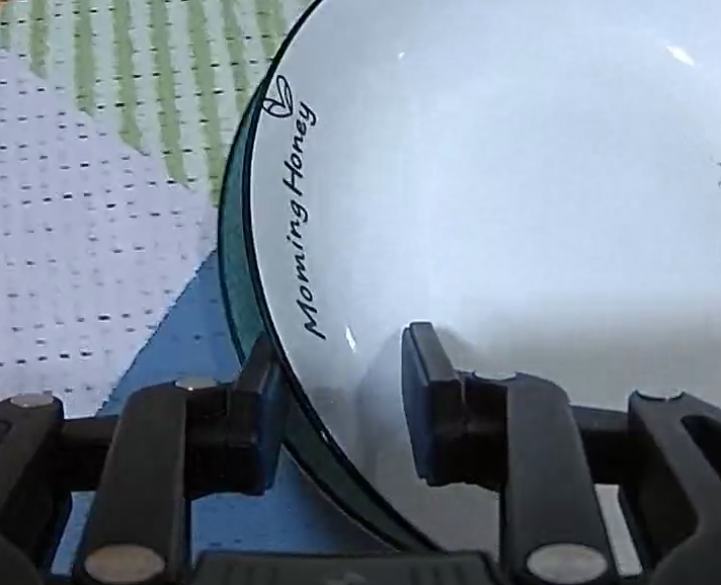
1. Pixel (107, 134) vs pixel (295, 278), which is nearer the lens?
Pixel (295, 278), by the look of it.
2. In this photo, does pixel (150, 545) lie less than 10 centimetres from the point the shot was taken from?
yes
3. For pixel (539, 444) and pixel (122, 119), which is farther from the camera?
Looks like pixel (122, 119).
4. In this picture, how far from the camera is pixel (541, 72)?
Looks like 20.5 centimetres.
